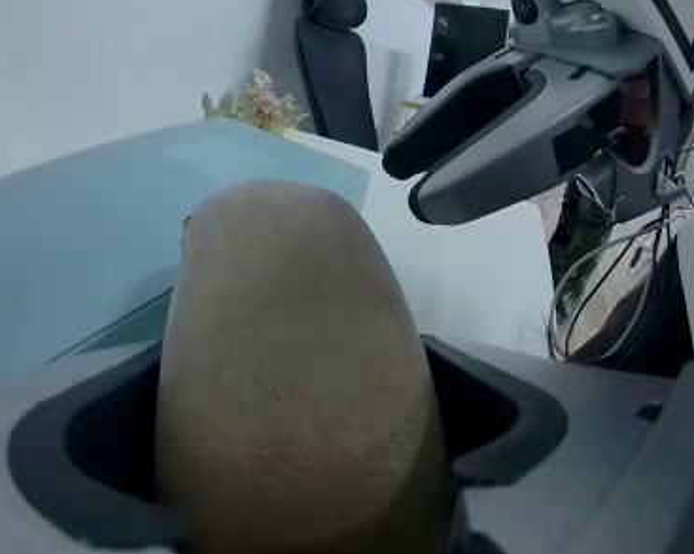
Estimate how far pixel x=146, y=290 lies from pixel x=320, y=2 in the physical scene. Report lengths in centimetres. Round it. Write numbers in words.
eighty-one centimetres
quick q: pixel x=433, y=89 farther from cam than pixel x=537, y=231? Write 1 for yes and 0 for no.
1
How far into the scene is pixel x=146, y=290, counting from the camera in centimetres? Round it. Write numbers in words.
twelve centimetres
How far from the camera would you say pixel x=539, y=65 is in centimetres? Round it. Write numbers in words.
eleven centimetres
